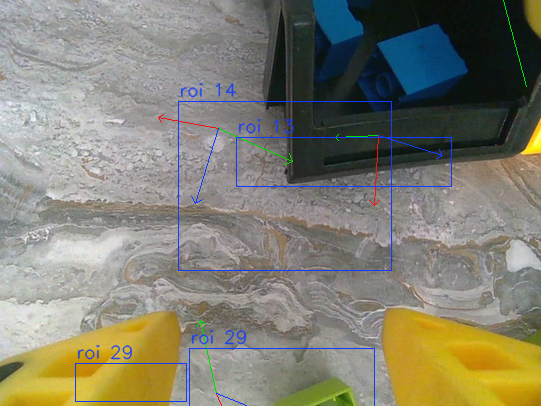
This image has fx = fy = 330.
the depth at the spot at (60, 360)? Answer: Approx. 6.7 cm.
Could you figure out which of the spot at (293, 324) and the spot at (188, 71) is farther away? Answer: The spot at (188, 71).
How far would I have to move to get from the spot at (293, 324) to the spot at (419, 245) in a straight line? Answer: Approx. 7.9 cm.
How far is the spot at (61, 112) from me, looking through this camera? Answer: Approx. 17.4 cm.
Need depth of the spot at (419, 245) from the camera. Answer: Approx. 17.7 cm.
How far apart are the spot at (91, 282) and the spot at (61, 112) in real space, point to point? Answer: Approx. 9.2 cm.
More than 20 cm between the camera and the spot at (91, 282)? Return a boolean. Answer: False
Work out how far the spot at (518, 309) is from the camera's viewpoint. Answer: Approx. 17.3 cm.
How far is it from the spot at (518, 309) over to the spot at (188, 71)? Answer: Approx. 22.2 cm.
